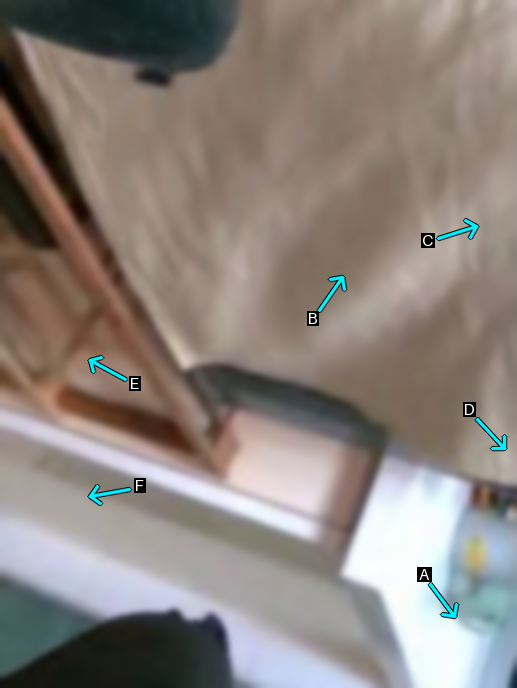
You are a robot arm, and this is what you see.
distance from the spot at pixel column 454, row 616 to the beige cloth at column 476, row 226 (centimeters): 84.3
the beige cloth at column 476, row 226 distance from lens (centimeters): 35.2
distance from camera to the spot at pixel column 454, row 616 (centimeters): 109.2
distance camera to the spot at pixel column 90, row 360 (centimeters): 83.0
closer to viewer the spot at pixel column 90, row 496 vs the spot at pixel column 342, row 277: spot at pixel column 342, row 277
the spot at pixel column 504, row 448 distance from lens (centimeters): 48.8
